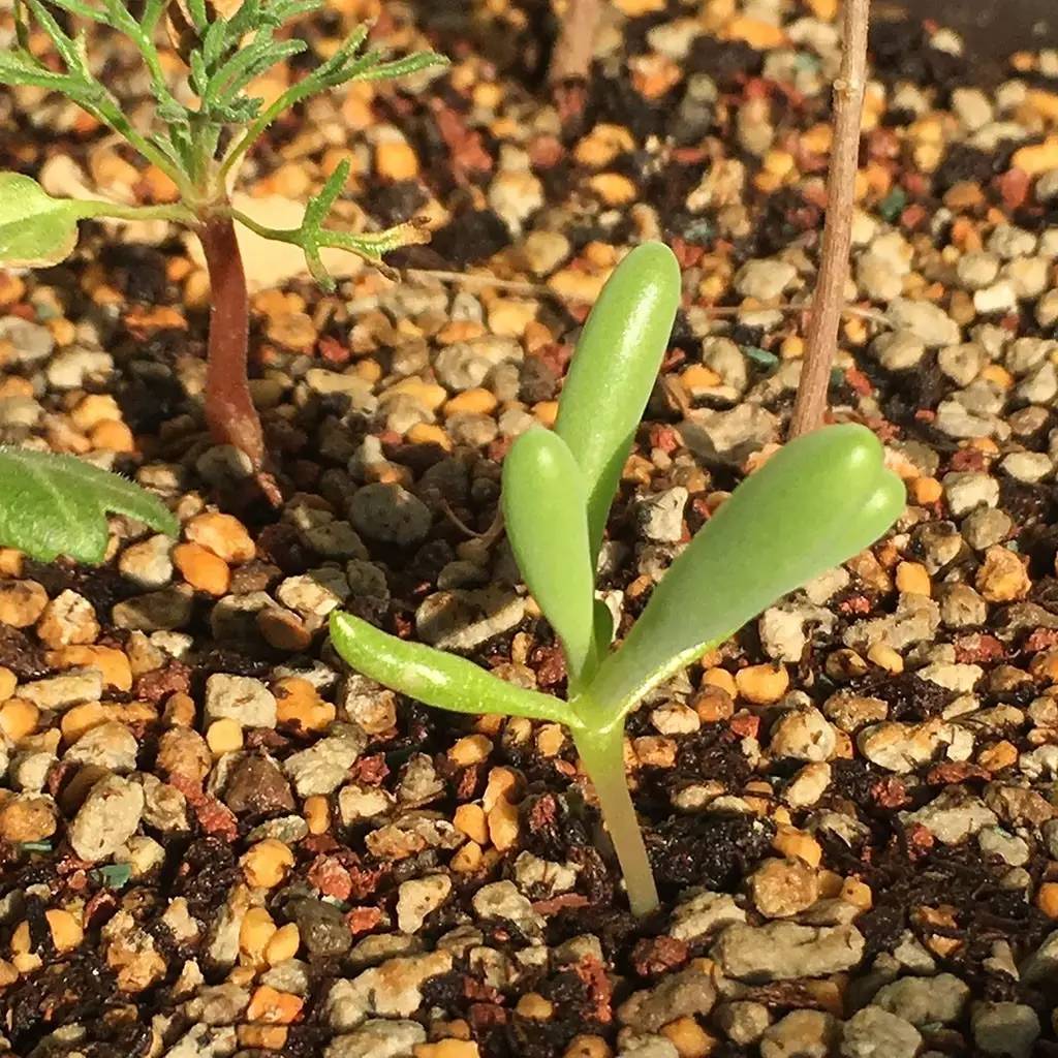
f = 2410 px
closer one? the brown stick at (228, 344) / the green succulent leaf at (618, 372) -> The green succulent leaf
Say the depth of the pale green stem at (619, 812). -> Approximately 12.3 centimetres
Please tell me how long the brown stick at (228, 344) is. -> Approximately 1.5 centimetres
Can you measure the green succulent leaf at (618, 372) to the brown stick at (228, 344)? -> Approximately 3.3 centimetres
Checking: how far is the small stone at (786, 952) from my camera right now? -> Approximately 12.4 centimetres
